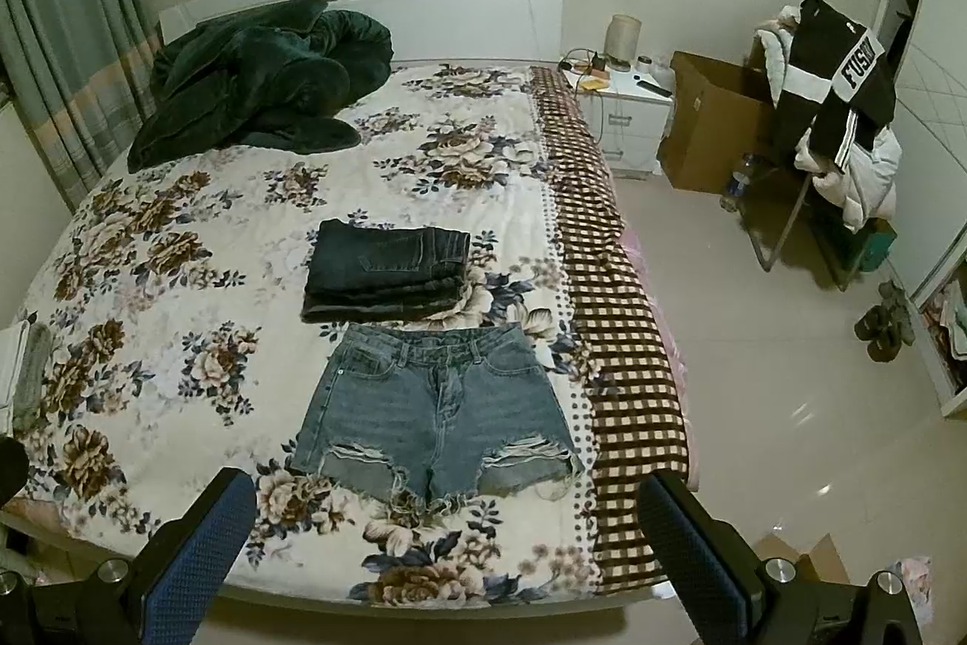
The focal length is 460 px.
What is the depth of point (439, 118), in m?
1.413
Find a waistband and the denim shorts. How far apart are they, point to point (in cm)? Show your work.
Waistband: at (418, 347), depth ≈ 88.5 cm
Denim shorts: at (435, 417), depth ≈ 80.1 cm
Gap across the image ≈ 12.7 cm
Depth gap = 88.5 − 80.1 = 8.4 cm
Straight-line distance = √(gap across the image² + depth gap²) = √(12.7² + 8.4²) = 15.2 cm
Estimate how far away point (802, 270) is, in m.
1.675
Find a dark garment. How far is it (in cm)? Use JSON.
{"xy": [262, 76], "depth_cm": 120.6}
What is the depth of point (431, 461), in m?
0.750
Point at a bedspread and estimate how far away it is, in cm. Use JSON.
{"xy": [184, 367], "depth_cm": 88.3}
